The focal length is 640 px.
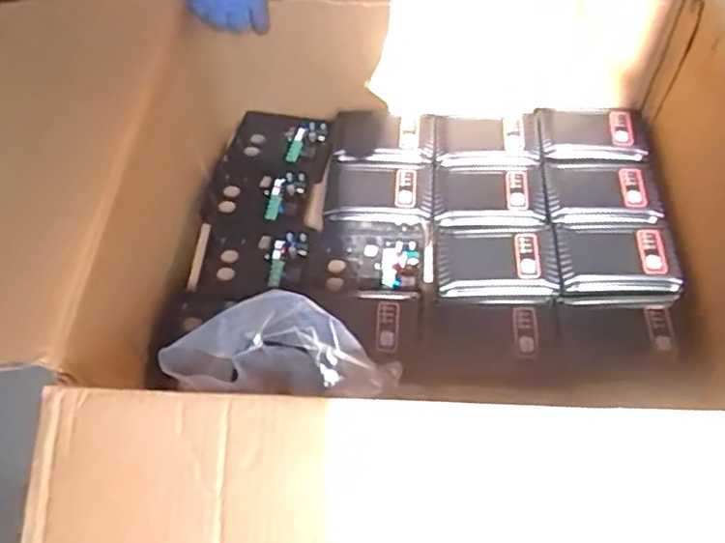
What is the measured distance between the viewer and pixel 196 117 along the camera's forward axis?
2.627 feet

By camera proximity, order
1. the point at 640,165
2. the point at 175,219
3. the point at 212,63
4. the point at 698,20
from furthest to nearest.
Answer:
the point at 175,219 → the point at 212,63 → the point at 640,165 → the point at 698,20

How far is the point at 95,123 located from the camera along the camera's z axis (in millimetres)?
860

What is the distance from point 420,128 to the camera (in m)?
0.763

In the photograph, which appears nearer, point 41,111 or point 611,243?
point 611,243

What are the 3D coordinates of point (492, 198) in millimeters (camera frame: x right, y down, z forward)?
(139, -78, 688)

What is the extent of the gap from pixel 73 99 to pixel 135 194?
15.0 cm

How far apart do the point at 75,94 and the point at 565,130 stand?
630 mm

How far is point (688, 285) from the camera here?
62.1 cm

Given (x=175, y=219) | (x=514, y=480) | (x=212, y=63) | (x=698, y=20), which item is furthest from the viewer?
(x=175, y=219)

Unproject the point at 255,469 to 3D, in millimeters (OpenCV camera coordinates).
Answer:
(-69, 127, 413)

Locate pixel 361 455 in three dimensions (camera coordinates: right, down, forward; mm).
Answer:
(-1, 118, 410)

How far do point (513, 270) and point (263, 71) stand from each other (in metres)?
0.394

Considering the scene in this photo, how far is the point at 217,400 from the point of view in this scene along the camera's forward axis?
415mm

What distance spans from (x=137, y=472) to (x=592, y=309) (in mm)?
430

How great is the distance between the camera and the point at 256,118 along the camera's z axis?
32.37 inches

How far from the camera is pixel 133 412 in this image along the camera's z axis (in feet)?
1.384

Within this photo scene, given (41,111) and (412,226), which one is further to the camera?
(41,111)

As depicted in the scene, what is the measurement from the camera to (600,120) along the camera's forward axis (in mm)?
727

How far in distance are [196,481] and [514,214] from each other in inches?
16.70

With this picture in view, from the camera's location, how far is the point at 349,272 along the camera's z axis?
28.00 inches

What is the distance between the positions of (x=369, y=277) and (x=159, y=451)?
33.9 centimetres

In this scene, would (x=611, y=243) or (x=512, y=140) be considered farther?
(x=512, y=140)
